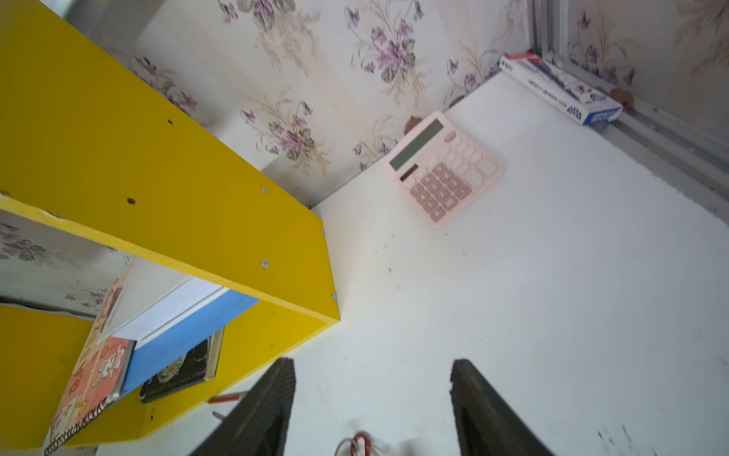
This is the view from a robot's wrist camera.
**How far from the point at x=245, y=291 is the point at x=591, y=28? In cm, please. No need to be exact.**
55 cm

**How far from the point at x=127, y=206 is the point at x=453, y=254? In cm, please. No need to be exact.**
33 cm

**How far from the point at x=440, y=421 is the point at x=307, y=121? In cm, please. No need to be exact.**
44 cm

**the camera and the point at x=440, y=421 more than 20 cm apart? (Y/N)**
Y

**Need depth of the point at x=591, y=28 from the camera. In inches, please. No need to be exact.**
14 in

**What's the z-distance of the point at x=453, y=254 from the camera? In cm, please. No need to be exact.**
33 cm

